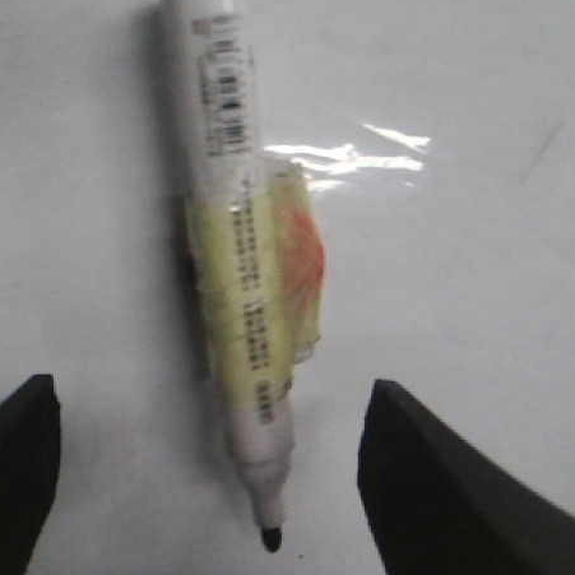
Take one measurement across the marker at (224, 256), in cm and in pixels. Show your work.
Physical size ≈ 1.7 cm
Endpoints: (195, 261), (277, 249)
Size in pixels = √((277 − 195)² + (261 − 249)²) = 83 px
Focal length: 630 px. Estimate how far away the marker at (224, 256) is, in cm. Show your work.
Depth = focal length × physical size / size in pixels = 630 × 1.7 / 83 = 12.9 cm
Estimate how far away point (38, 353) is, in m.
0.152
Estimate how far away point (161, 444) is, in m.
0.159
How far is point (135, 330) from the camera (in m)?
0.153
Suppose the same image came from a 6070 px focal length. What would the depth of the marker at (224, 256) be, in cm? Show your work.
Depth = focal length × physical size / size in pixels = 6070 × 1.7 / 83 = 124.3 cm
